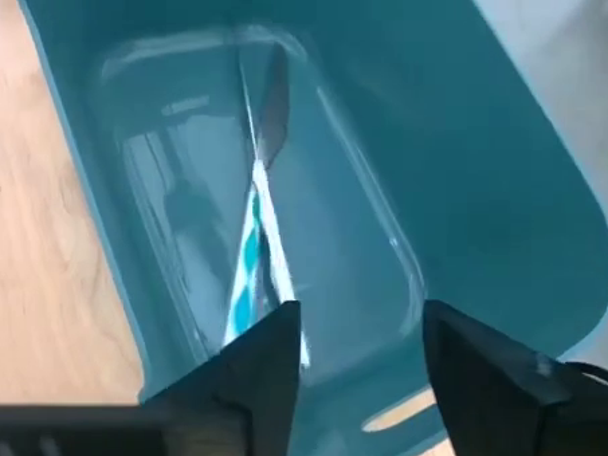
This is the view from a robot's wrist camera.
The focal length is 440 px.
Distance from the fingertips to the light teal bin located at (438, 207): 6.2 inches.
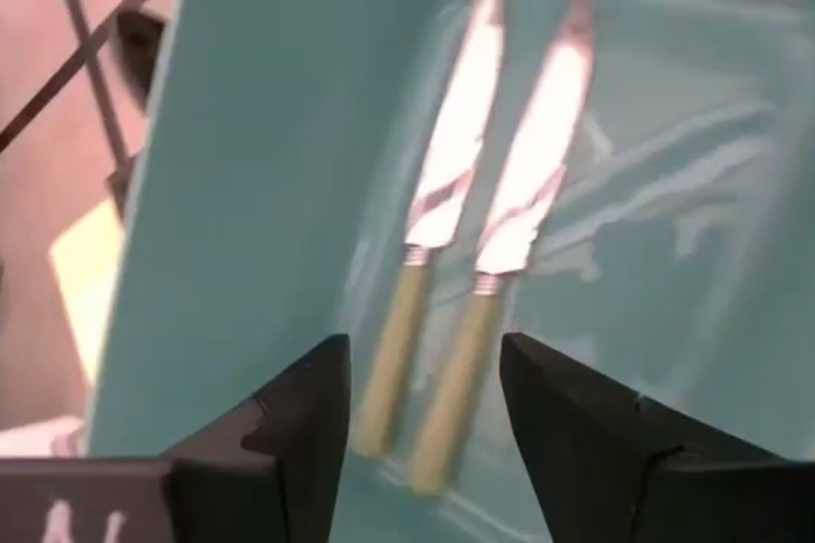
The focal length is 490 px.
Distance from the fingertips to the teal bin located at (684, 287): 5.0 inches.
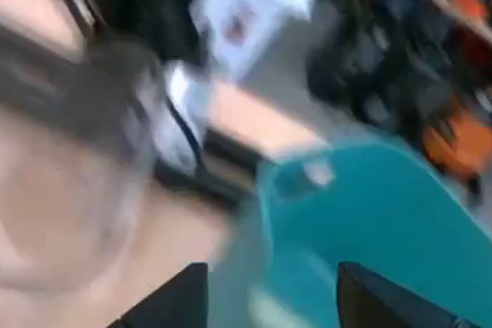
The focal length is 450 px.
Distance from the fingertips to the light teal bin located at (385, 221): 9.9 inches.
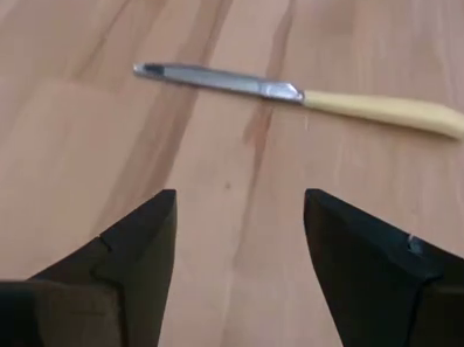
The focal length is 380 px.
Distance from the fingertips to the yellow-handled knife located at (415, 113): 7.1 inches.
